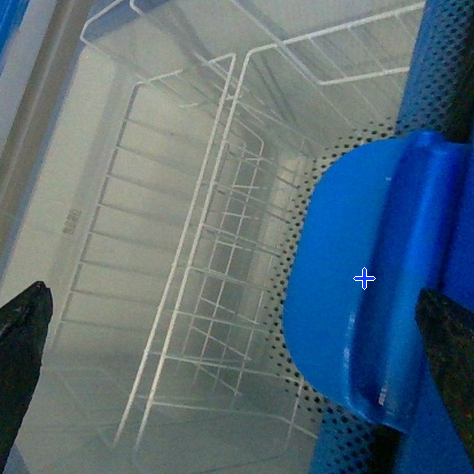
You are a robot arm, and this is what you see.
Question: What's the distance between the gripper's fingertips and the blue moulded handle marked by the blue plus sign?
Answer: about 1.4 inches

